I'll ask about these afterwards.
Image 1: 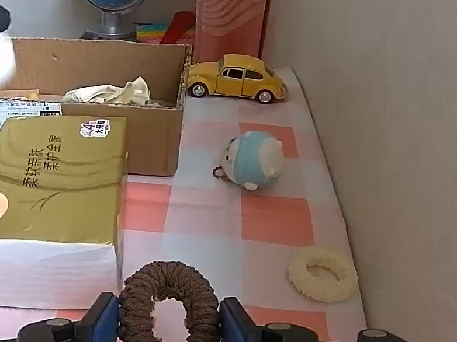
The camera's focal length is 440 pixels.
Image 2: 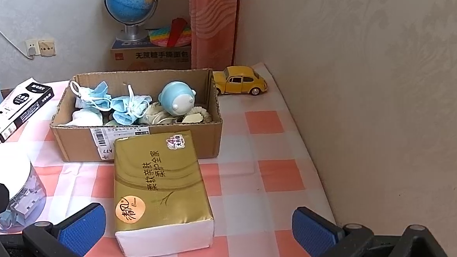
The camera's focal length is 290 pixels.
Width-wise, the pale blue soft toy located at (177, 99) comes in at 48mm.
